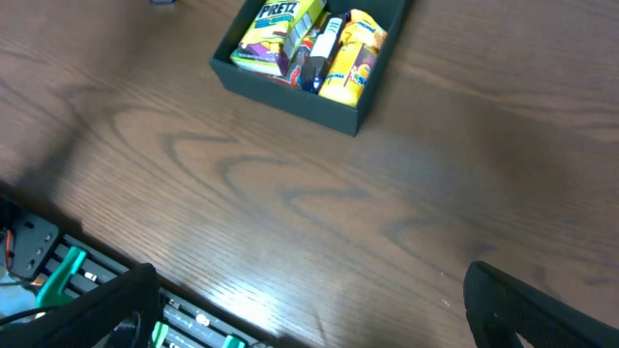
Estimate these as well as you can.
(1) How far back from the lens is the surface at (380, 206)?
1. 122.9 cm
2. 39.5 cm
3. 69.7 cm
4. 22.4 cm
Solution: 2. 39.5 cm
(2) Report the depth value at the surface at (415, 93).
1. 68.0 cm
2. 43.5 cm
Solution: 2. 43.5 cm
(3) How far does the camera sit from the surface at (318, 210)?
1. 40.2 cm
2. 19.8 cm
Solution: 1. 40.2 cm
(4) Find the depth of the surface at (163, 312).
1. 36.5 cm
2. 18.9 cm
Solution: 1. 36.5 cm
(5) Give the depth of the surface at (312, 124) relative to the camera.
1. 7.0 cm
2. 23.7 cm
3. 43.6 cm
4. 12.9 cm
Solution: 3. 43.6 cm
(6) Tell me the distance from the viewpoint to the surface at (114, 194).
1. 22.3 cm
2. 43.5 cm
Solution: 2. 43.5 cm
